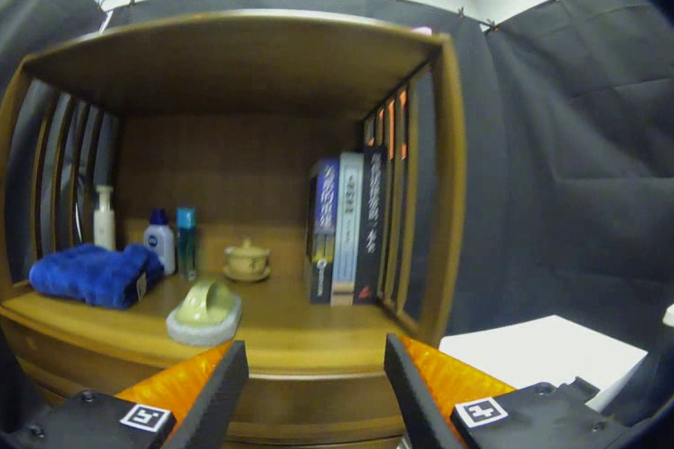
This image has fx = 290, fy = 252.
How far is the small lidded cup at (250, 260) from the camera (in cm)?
54.8
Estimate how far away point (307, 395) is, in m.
0.23
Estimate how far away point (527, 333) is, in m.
0.51
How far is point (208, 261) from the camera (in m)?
0.59
